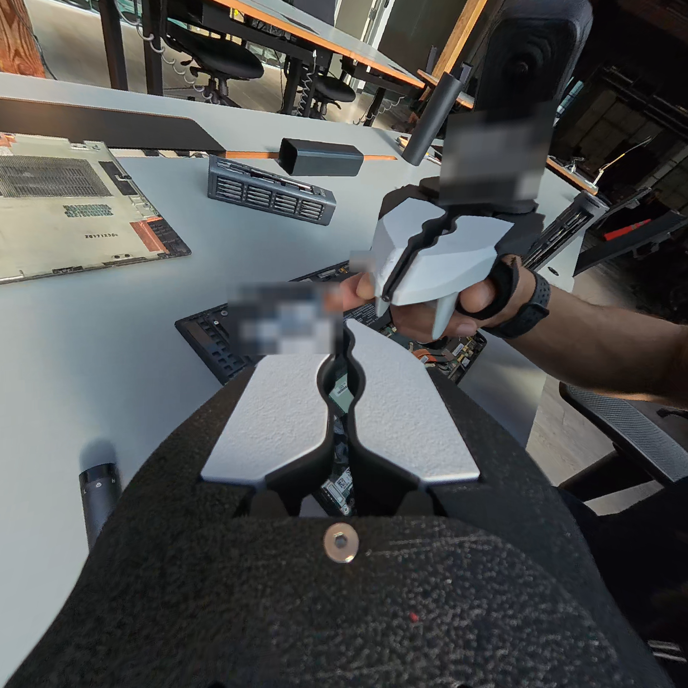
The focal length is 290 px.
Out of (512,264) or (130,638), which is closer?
(130,638)

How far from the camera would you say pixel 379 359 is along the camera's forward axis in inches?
3.87

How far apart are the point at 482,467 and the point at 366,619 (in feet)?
0.127

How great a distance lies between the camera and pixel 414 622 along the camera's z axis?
0.041m

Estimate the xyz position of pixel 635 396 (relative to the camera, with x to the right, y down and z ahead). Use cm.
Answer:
(33.3, 6.0, 32.9)

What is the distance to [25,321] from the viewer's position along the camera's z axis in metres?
0.206

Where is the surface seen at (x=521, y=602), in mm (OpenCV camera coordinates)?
(26, 38, 42)

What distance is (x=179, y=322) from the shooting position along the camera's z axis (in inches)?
9.67

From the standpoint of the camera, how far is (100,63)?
2.064m

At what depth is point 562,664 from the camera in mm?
37

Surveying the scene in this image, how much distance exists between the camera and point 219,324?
0.844 ft

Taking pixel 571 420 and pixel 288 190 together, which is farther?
pixel 571 420

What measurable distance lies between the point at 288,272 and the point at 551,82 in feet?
0.885

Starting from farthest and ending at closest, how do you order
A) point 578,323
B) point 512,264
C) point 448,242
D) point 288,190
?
point 288,190, point 578,323, point 512,264, point 448,242

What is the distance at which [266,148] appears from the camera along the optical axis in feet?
1.721

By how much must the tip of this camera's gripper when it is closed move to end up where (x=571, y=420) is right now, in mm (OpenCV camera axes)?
(1391, 479, 1625)

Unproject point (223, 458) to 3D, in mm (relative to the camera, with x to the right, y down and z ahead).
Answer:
(-28, 26, 67)

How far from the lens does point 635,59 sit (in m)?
4.736

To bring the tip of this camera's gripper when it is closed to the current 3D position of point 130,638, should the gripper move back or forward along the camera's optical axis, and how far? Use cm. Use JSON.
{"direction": "back", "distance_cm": 10.4}

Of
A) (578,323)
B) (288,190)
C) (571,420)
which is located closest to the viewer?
(578,323)

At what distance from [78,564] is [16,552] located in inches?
1.11

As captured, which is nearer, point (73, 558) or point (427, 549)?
point (427, 549)

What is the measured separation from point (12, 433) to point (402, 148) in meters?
1.052

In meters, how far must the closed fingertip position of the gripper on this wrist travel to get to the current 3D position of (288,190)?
0.324

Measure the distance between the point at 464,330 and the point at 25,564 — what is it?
27.9cm

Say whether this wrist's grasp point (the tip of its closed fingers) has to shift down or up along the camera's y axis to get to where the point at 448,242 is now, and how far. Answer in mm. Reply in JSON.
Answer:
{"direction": "up", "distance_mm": 37}
